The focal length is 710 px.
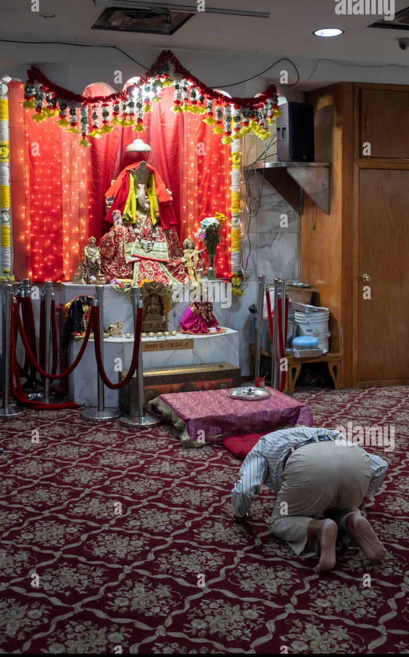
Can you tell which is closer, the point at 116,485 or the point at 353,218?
the point at 116,485

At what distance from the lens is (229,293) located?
8598mm

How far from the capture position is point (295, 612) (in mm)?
3401

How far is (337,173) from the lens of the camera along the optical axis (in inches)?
319

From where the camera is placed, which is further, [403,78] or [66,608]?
[403,78]

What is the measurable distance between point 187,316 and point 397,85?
11.7ft

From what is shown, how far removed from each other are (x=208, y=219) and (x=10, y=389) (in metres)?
3.00

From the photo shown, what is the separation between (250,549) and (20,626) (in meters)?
1.38

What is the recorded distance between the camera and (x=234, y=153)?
8389 millimetres

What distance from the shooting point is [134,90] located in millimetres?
7029

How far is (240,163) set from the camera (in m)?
8.55

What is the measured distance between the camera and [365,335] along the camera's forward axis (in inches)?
327

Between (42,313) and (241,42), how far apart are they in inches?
136

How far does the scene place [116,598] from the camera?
139 inches

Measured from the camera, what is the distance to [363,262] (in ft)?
26.9

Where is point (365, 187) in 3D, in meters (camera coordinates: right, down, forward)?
(1.85, -1.61, 8.13)

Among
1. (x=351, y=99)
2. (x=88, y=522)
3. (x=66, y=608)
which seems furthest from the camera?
(x=351, y=99)

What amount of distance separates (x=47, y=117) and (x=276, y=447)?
16.0ft

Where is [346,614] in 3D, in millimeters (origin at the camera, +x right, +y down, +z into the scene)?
(674, 1351, 3384)

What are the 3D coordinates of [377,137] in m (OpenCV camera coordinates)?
(1.97, -2.18, 8.09)

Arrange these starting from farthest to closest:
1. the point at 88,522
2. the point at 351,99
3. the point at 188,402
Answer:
the point at 351,99 → the point at 188,402 → the point at 88,522

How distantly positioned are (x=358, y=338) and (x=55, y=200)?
3880 millimetres
